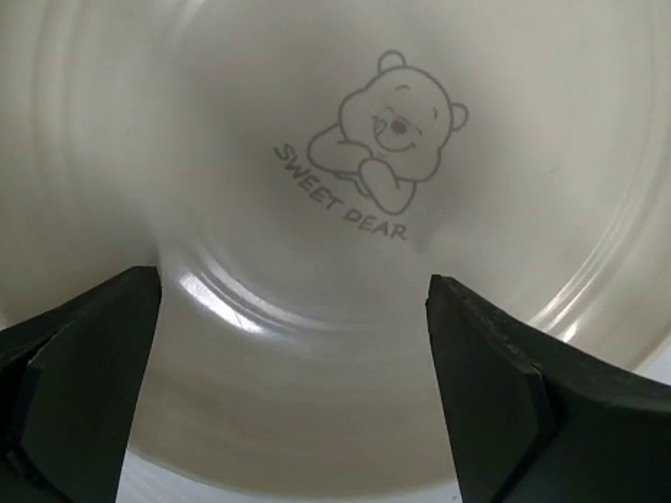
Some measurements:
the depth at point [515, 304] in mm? 173 mm
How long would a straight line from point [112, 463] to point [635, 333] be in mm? 144 mm
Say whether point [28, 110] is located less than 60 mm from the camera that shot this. nope
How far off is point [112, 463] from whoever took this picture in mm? 120 mm
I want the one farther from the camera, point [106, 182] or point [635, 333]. point [635, 333]
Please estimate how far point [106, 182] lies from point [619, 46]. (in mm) 137 mm
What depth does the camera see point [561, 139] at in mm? 158 mm
